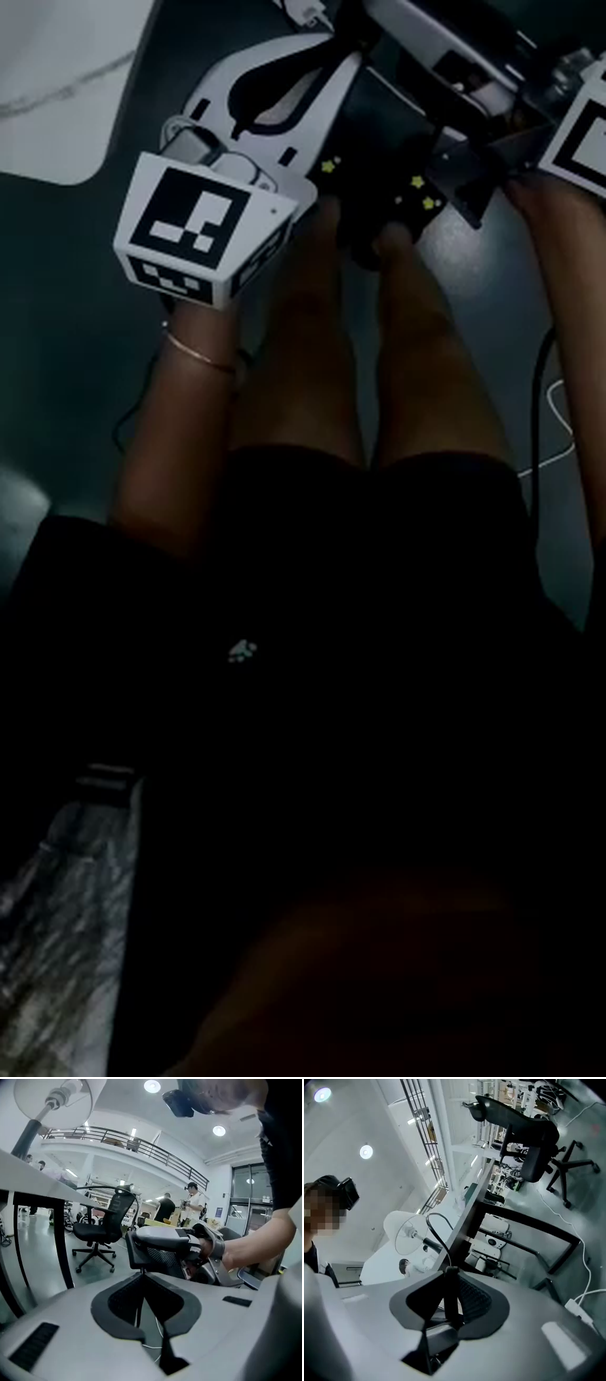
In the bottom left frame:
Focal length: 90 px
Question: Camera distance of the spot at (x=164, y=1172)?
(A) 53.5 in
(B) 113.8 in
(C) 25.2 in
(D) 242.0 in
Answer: B

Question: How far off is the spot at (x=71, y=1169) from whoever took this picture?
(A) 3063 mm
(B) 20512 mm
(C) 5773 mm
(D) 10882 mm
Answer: A

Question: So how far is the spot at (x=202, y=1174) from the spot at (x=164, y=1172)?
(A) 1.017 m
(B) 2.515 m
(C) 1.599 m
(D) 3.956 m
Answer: B

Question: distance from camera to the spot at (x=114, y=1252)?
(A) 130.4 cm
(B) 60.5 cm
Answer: A

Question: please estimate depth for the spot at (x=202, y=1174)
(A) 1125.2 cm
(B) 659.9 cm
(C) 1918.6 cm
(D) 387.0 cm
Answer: D

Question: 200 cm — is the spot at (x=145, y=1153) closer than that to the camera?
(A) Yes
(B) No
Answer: B

